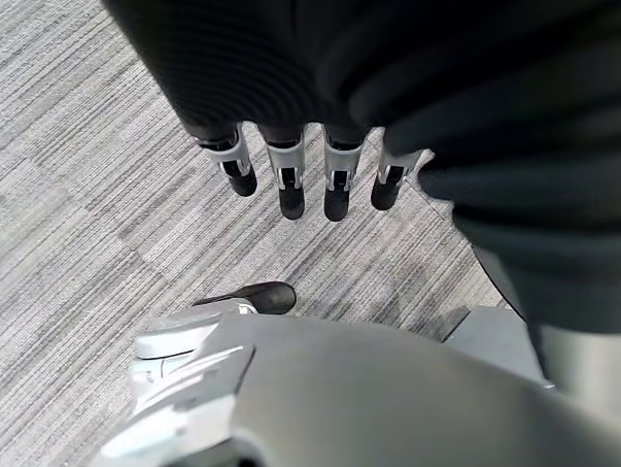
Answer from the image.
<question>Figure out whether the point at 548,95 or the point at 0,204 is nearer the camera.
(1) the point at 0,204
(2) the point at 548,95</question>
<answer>2</answer>
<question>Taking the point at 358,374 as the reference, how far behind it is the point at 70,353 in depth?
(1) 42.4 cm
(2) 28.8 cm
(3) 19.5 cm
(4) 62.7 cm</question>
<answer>1</answer>
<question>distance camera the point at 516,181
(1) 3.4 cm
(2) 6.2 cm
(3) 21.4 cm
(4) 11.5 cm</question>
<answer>2</answer>
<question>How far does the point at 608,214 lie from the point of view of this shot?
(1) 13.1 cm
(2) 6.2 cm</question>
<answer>2</answer>
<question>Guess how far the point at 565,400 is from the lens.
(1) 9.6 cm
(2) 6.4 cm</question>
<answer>1</answer>
